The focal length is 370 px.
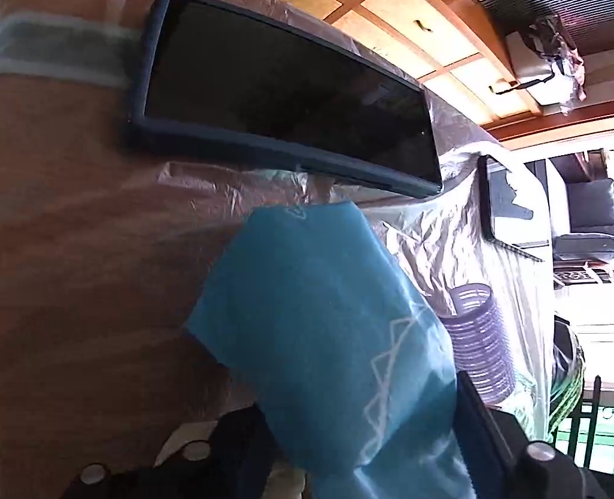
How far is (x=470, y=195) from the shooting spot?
28.5cm

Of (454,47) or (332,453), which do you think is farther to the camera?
(454,47)

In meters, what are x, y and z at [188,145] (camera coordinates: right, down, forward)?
(-0.051, -0.045, 0.147)

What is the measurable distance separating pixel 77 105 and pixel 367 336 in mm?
148

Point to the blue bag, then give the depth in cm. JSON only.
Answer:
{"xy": [352, 382], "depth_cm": 7.4}

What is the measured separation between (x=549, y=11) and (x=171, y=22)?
1.64 meters

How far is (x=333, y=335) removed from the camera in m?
0.08

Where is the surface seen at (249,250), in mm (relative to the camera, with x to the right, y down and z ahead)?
(-14, 0, 92)

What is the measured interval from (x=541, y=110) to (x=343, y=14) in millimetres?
985

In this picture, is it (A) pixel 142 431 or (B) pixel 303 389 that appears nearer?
(B) pixel 303 389

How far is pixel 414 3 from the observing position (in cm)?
93.8

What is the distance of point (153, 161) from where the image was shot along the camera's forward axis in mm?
145

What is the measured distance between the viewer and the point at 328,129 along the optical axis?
184mm

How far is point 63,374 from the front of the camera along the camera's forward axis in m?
0.11

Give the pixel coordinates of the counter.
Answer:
(23, 275)

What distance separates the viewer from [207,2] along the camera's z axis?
0.15m

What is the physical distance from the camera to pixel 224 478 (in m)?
0.06

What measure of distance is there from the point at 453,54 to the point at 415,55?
0.14 m

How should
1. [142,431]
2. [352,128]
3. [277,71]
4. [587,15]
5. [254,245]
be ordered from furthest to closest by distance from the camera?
[587,15]
[352,128]
[277,71]
[142,431]
[254,245]

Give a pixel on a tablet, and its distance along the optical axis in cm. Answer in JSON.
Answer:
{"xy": [281, 88], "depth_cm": 17.0}
